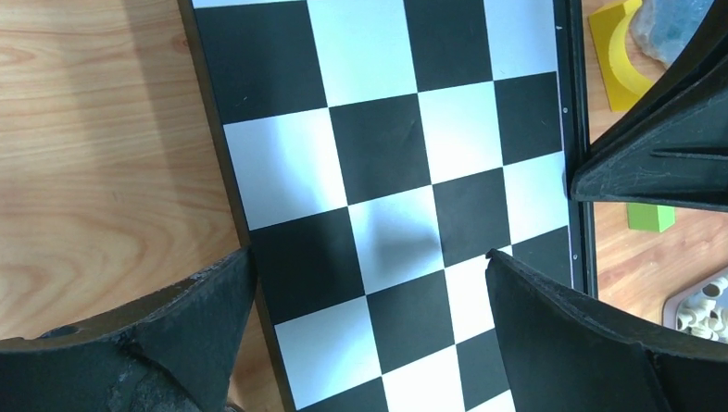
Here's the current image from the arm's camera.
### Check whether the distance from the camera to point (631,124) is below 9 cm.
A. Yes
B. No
B.

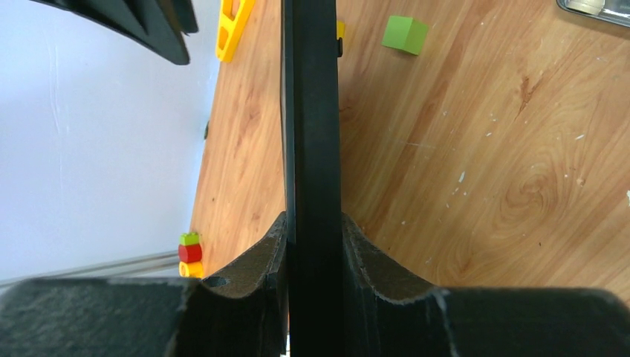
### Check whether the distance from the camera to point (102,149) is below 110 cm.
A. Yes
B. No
A.

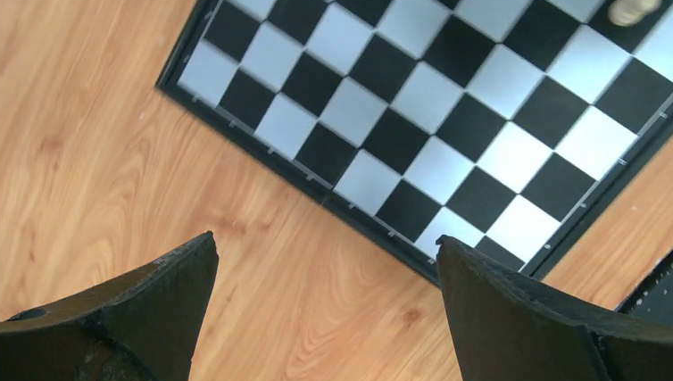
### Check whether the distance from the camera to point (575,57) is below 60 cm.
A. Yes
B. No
A.

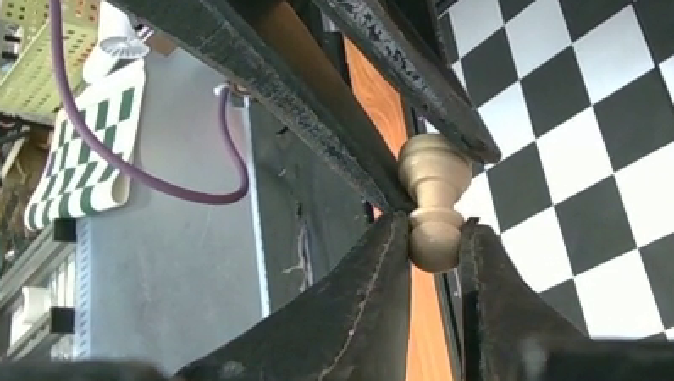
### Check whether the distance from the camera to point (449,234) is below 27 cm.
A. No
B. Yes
B.

